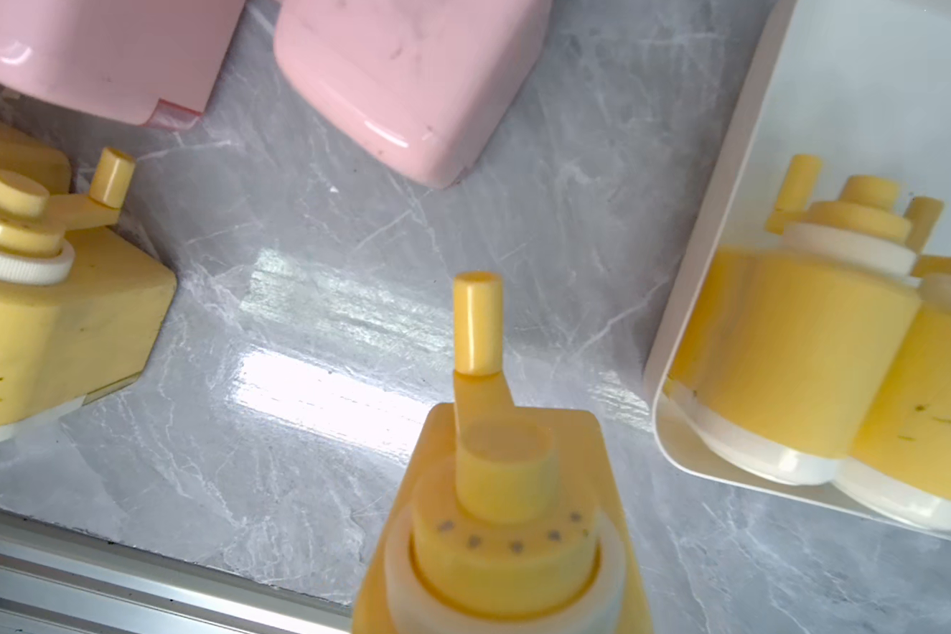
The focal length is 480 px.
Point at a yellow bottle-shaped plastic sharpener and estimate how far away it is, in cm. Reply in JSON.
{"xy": [502, 629], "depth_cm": 6.1}
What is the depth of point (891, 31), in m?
0.18
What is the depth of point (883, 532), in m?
0.25
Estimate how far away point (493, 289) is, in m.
0.10
